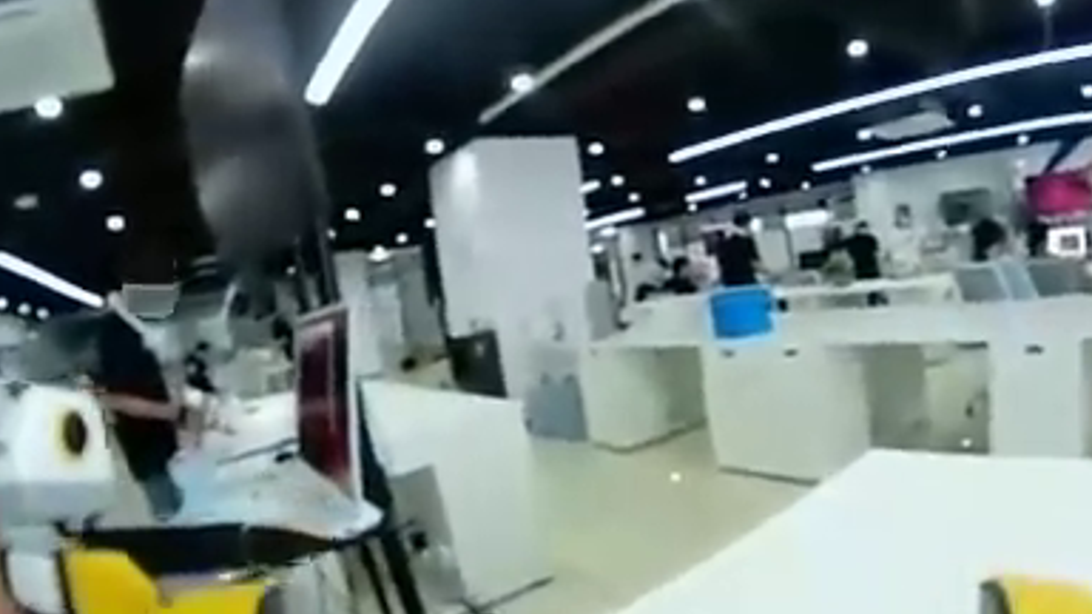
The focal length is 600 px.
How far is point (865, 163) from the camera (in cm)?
545.9
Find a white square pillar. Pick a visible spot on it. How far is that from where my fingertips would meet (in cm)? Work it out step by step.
Where the fingertips would meet: at (681, 571), depth: about 12.8 cm
White square pillar: at (510, 234), depth: about 474.0 cm
Forward = object depth - fingertip depth = 474.0 - 12.8 = 461.2 cm
Right of the fingertips: about -100.0 cm
Down from the fingertips: about -82.6 cm
Distance = sqrt(forward^2 + right^2 + down^2) = sqrt(461.2^2 + (-100.0)^2 + (-82.6)^2) = 479.1 cm
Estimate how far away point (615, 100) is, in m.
4.749
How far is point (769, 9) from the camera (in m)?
3.367
